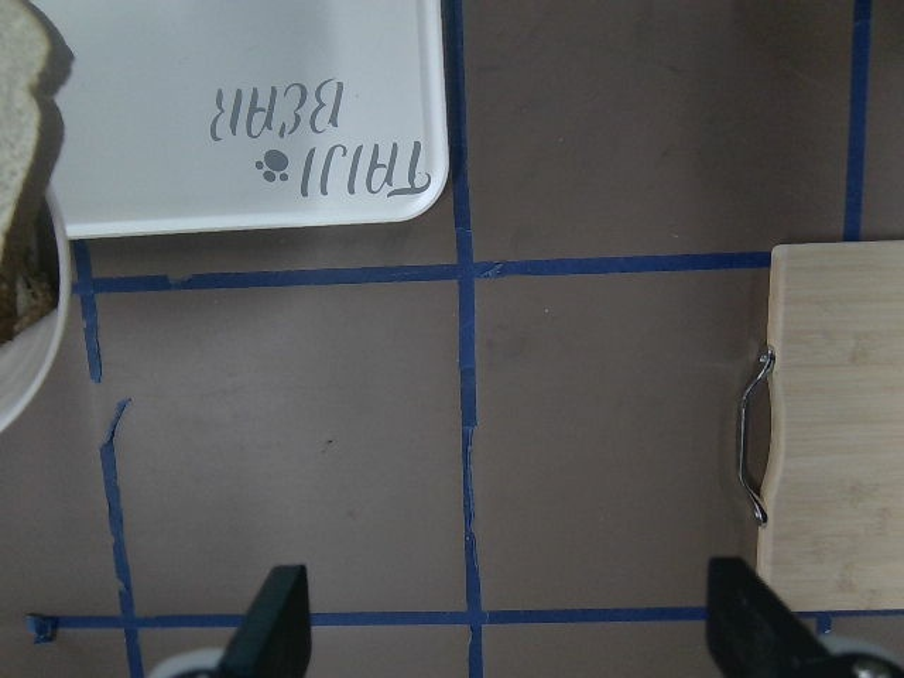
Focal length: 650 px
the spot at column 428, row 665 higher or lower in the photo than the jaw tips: lower
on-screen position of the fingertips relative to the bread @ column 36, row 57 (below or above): below
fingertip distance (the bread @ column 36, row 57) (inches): 10
